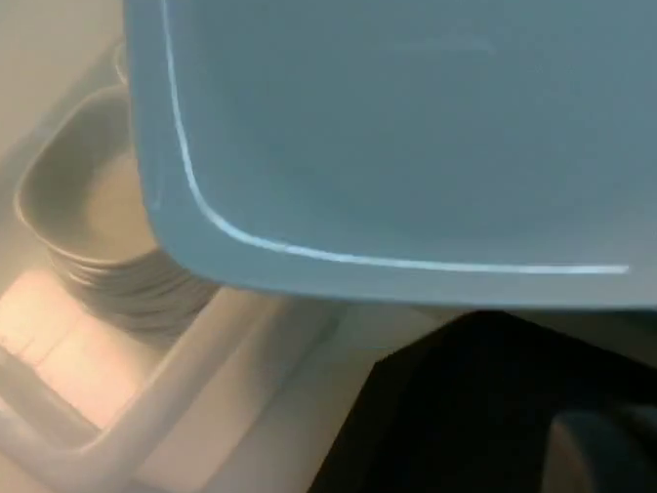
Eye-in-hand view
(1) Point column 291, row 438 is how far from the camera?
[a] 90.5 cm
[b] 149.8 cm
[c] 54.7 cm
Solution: c
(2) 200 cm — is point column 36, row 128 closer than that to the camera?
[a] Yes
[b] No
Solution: a
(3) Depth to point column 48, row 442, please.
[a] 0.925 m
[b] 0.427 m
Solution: b
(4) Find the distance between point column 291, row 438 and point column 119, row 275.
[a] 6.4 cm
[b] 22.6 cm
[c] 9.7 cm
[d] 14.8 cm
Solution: d
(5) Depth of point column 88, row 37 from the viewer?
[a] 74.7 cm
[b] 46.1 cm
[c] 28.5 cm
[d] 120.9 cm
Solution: a
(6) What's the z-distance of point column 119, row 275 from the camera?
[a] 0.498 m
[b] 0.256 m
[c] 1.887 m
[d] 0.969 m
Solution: a
